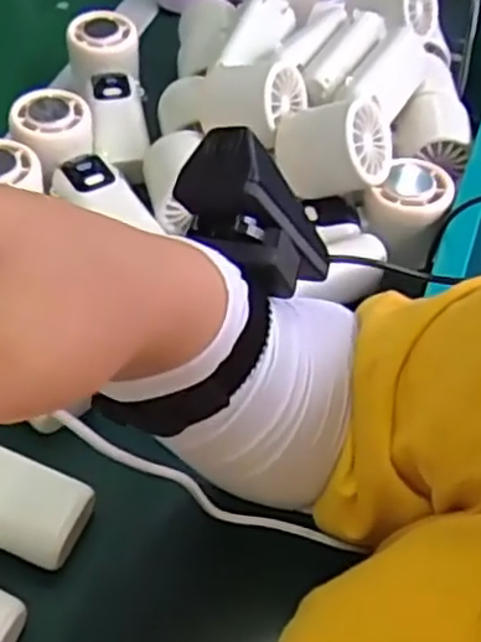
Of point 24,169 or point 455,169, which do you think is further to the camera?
point 455,169

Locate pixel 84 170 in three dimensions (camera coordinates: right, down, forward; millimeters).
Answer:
(-105, -101, 517)

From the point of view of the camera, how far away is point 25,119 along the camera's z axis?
52.3 centimetres

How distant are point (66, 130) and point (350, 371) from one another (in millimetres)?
294

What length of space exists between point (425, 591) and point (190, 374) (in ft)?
0.329

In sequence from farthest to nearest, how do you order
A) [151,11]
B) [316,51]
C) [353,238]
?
[151,11], [316,51], [353,238]

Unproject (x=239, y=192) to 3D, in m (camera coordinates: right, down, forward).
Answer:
(0.000, -0.043, 0.256)

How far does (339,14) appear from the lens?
0.579 meters

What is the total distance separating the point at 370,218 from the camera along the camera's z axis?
1.634ft

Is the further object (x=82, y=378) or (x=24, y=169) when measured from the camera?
(x=24, y=169)

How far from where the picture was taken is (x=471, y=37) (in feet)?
2.575

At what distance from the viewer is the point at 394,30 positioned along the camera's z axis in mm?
545

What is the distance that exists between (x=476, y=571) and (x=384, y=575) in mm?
42

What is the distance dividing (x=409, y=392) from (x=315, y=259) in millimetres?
60

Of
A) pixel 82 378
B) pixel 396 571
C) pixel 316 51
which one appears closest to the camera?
pixel 82 378

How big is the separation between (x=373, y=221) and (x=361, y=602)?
280 mm

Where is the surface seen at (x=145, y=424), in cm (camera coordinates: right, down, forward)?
(-3.2, 3.5, 26.0)

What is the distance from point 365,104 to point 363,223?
0.077 metres

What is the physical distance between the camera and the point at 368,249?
1.575 feet

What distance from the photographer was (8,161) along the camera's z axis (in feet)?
1.631

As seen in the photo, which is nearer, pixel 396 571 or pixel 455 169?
pixel 396 571

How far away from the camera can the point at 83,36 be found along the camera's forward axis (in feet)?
1.970

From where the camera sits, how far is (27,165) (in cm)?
49.6
